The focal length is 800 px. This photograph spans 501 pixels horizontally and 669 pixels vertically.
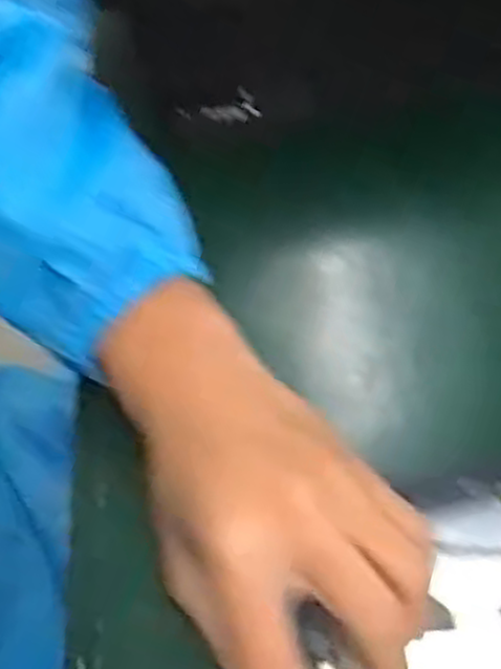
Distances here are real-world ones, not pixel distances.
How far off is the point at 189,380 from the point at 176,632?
102 millimetres

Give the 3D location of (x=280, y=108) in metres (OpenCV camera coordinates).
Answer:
(0.017, -0.128, 0.444)

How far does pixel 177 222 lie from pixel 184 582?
156 mm

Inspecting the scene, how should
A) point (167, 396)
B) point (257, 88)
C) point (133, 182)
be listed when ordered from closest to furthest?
point (167, 396) → point (133, 182) → point (257, 88)

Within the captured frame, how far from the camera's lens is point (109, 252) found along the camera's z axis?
0.35 metres

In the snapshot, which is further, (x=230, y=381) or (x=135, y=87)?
(x=135, y=87)

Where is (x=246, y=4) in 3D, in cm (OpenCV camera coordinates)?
(-0.2, -15.4, 36.7)

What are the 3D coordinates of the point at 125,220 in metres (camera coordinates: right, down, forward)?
(-0.054, -0.051, 0.361)

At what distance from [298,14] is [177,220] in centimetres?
11.4

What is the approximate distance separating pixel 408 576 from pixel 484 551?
67 mm

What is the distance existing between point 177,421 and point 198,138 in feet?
0.70

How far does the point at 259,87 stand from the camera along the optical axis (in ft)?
1.40

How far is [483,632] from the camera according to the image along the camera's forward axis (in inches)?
12.98

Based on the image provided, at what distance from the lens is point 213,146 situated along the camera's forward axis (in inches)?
19.14

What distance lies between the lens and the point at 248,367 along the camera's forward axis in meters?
0.35

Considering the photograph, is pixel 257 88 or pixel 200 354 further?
pixel 257 88

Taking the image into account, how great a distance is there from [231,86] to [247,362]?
0.538 feet

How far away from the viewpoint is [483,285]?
715 millimetres

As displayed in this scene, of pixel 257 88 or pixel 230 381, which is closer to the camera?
pixel 230 381

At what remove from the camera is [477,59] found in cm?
41.1

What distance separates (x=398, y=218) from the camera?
0.54 meters

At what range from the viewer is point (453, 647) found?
0.33m

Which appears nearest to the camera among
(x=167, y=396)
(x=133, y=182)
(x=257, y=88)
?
(x=167, y=396)
